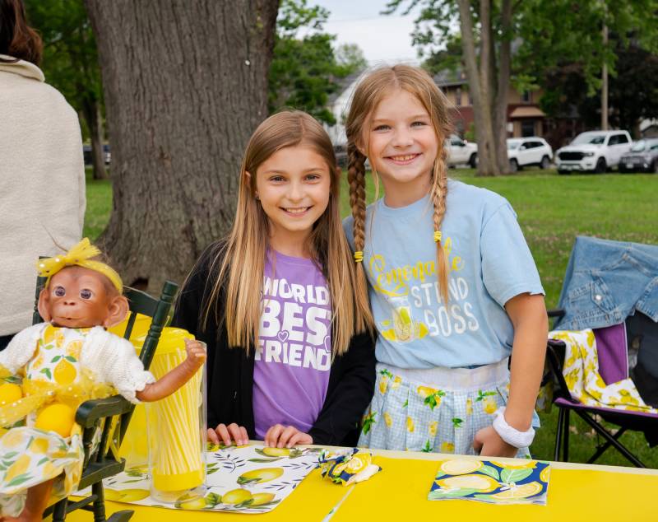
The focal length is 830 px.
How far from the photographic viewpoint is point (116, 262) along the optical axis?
5.54 metres

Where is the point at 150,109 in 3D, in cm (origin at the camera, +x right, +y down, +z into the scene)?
(-110, -94, 513)

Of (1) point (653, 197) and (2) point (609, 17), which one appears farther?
(2) point (609, 17)

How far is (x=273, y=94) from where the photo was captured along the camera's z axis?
30422 mm

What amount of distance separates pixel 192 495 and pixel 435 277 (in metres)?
0.95

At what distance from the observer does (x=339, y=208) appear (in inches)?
95.4

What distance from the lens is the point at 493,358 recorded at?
2266mm

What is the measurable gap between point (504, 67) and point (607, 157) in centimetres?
459

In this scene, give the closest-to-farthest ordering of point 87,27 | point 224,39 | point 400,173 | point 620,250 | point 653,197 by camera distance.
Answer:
point 400,173 → point 620,250 → point 224,39 → point 653,197 → point 87,27

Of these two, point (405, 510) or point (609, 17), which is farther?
point (609, 17)

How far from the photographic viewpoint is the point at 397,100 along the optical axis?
2289 millimetres

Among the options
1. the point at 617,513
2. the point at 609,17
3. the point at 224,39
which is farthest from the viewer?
the point at 609,17

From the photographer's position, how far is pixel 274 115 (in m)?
2.36

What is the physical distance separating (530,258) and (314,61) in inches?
1189

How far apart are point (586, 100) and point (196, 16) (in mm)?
38715

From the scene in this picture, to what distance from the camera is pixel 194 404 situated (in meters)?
1.65

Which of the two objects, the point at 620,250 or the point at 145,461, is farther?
the point at 620,250

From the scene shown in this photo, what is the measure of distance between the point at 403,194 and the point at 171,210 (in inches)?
125

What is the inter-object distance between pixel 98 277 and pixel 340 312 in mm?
939

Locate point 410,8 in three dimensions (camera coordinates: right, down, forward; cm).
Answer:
(261, -813, 2673)

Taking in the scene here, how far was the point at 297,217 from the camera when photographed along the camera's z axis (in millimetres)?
2279

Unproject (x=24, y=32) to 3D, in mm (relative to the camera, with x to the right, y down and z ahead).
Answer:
(-884, -662, 2404)

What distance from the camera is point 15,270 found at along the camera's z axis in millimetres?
2287
